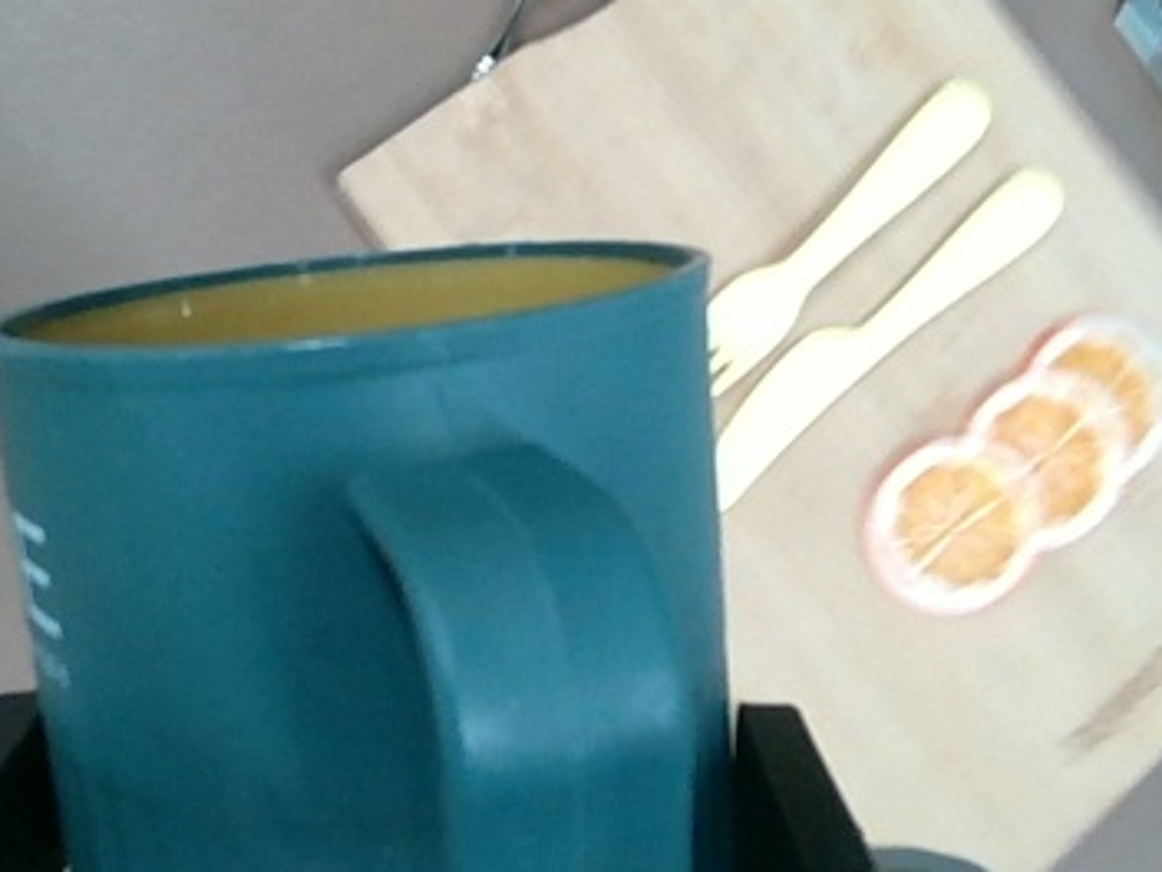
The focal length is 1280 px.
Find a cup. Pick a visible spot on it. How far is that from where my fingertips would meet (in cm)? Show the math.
Where the fingertips would meet: at (399, 788), depth: about 16.4 cm
Cup: at (371, 520), depth: about 9.8 cm
Ahead = object depth - fingertip depth = 9.8 - 16.4 = -6.6 cm
Right of the fingertips: about 0.2 cm
Down from the fingertips: about -4.6 cm
Straight-line distance = sqrt(ahead^2 + right^2 + down^2) = sqrt((-6.6)^2 + 0.2^2 + (-4.6)^2) = 8.0 cm
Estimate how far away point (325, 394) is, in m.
0.10
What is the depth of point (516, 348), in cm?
10.2
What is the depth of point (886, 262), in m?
0.44
